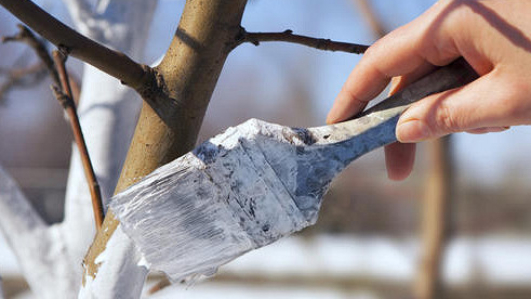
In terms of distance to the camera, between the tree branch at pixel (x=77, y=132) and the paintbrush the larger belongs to the tree branch.
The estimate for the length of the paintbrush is 8 in.
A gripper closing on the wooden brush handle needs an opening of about 1 in.
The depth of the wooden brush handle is 20 in.
